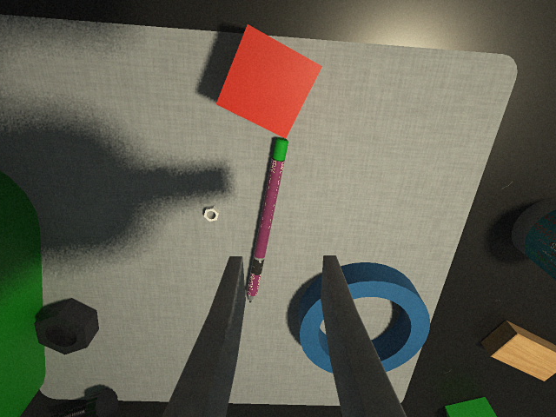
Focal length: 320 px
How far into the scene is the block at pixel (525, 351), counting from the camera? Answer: 28.3 centimeters
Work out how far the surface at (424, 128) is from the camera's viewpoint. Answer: 21.4 centimeters
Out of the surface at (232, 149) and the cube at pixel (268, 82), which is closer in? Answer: the cube at pixel (268, 82)
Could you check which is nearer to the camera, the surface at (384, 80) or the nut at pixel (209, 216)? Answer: the surface at (384, 80)
